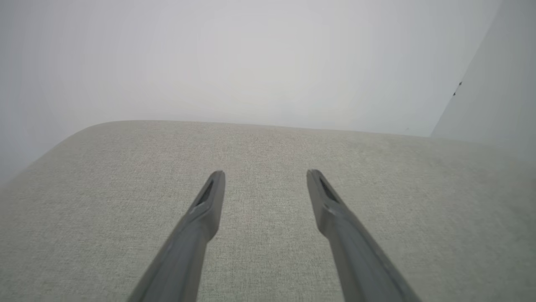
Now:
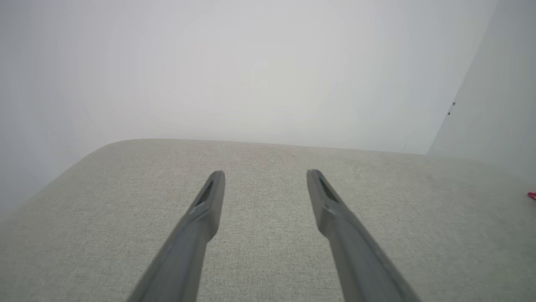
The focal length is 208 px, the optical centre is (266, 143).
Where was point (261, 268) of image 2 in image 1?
[260, 269]
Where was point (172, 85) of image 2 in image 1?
[157, 60]
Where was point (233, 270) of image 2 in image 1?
[227, 272]
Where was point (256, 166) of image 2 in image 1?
[253, 150]
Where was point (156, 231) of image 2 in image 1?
[138, 226]
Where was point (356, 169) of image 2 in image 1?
[361, 153]
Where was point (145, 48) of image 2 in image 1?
[124, 17]
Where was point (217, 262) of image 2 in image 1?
[208, 263]
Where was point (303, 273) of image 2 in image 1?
[308, 274]
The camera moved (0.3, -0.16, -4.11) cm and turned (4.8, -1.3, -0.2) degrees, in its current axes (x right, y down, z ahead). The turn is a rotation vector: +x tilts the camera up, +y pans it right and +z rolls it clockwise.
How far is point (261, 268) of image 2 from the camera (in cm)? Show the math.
Same point in image 1: (260, 269)
Lens distortion: small
Corrected for the turn = (260, 269) rotated by (-4.8, 1.3, 0.2) degrees = (264, 294)
Parallax in y = 294 − 268 = 26 px
Pixels from centre = 294 − 143 = 151 px
Depth = (focal length × move down − pixels from centre × move ahead) / parallax = (208 × (-0.16) − 151 × (-4.11)) / 26 = (-33.28 − (-620.61)) / 26 = 587.33 / 26 = 22.6 cm
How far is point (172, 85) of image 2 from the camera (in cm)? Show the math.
Same point in image 1: (157, 60)
Lens distortion: small
Corrected for the turn = (157, 60) rotated by (-4.8, 1.3, 0.2) degrees = (166, 80)
Parallax in x = 166 − 172 = -6 px, too small to triangulate
Depth ≈ 58.5 cm
